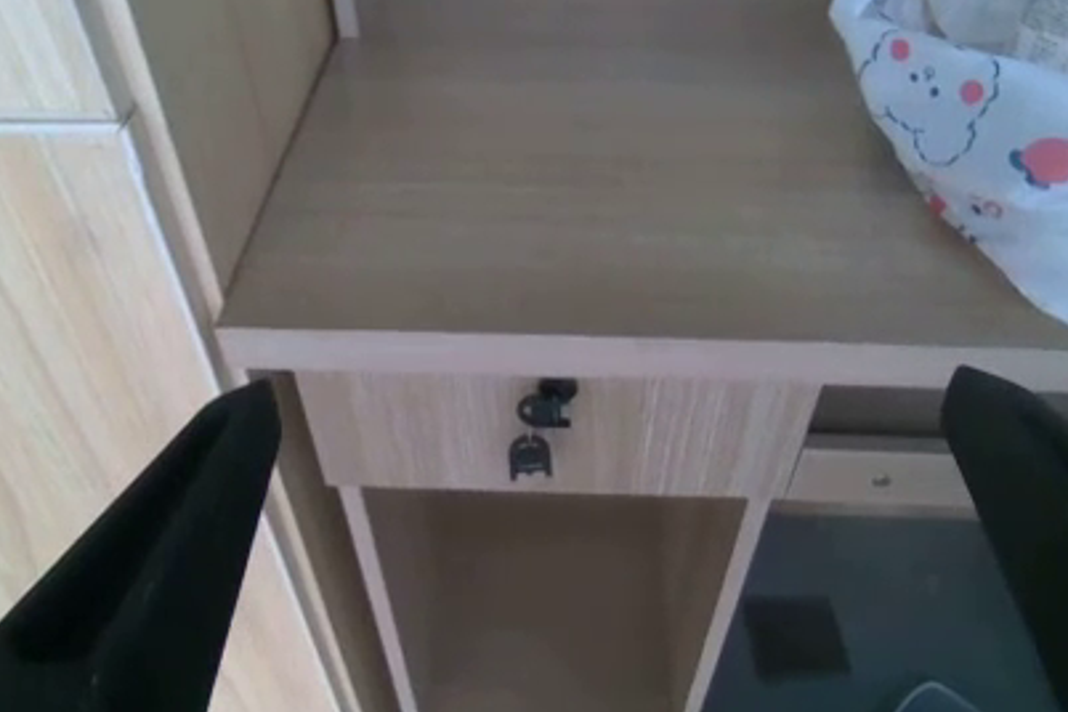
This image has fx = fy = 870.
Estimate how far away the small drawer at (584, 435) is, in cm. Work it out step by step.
True size ≈ 29.1 cm
Edges: (311, 430), (799, 440)
Apparent size = √((799 - 311)² + (440 - 430)²) = 488 px
Distance from the camera = focal length × true size / apparent size = 870 × 29.1 / 488 = 51.9 cm
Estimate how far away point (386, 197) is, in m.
0.520
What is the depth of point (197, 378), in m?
0.472
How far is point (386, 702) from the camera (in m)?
0.892
